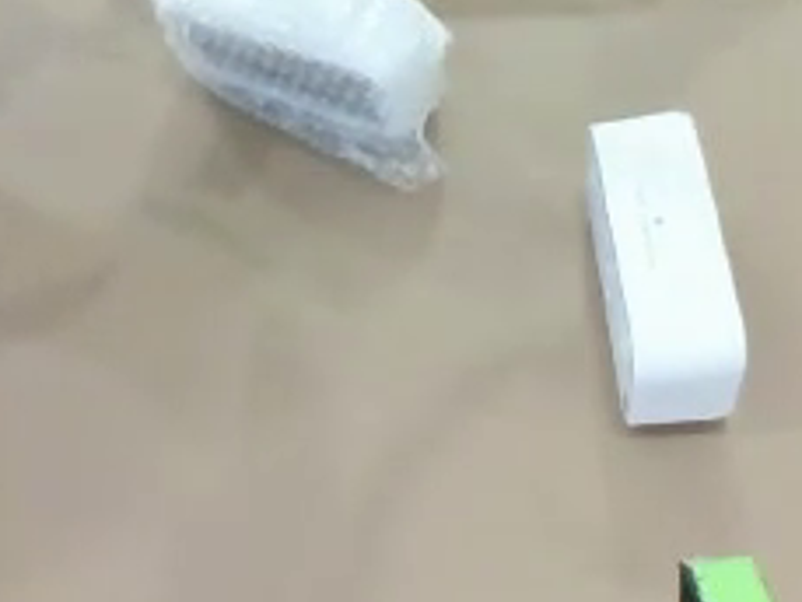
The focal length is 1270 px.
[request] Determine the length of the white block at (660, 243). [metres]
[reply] 0.137 m
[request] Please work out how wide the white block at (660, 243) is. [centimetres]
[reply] 5.4 cm
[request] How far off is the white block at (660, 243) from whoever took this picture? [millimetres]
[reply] 526 mm
